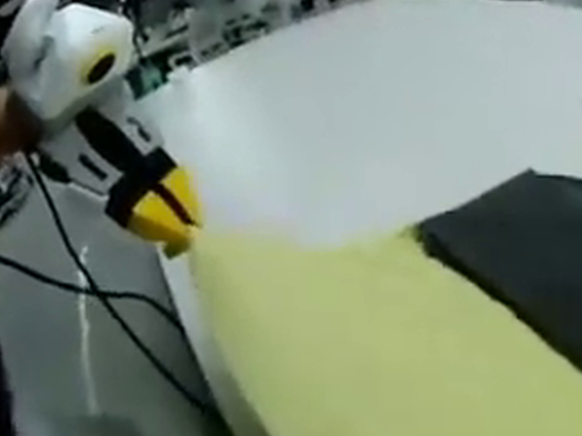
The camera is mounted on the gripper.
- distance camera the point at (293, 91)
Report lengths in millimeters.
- 991 millimeters
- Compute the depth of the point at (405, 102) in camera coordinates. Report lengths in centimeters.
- 72.8 centimeters
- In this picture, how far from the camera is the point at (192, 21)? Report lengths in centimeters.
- 476.1 centimeters
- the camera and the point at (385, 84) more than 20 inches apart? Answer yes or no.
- yes
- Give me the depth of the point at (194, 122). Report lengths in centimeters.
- 109.3 centimeters
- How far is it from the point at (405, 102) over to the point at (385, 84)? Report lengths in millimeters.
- 128 millimeters
